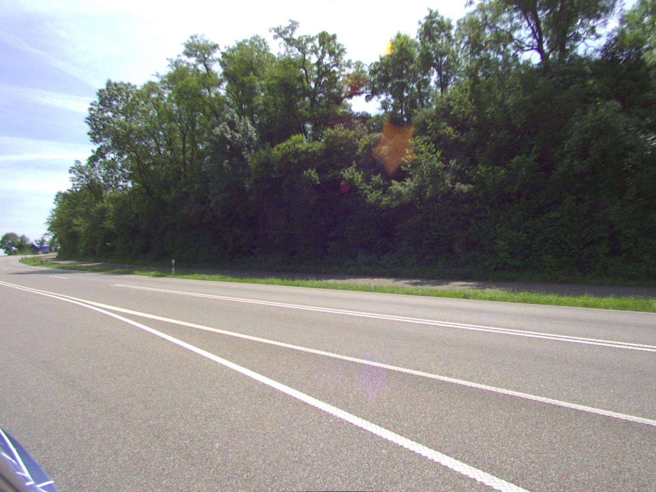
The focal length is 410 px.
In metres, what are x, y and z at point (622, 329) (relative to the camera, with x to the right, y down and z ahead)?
(5.09, 1.40, 6.97)

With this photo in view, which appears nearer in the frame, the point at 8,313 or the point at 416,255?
the point at 8,313

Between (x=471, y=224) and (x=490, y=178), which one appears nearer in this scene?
(x=490, y=178)

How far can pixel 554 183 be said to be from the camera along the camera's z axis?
744 inches

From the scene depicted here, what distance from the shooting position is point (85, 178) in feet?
203

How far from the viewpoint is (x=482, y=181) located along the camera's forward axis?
66.2 feet

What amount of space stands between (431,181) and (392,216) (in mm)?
4590

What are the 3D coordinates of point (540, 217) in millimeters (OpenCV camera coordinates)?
(9629, -1276, 18270)

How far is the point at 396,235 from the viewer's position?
22927mm

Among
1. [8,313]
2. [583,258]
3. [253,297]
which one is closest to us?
[8,313]

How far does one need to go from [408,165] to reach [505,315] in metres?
14.4

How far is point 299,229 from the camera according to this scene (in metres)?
27.9

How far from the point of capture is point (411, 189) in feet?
74.5

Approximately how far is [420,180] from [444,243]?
11.2 ft

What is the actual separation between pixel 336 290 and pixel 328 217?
12.6 metres

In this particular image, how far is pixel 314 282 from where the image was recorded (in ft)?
64.1

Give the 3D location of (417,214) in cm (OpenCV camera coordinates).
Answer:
(534, -182, 2417)

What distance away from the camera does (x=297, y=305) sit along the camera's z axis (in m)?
11.1

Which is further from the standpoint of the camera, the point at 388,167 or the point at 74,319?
the point at 388,167

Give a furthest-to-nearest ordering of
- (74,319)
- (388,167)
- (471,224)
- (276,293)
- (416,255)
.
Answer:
(388,167)
(416,255)
(471,224)
(276,293)
(74,319)

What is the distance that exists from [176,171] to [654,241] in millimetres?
45608

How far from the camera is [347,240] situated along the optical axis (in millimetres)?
26122

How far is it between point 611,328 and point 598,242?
11.9m
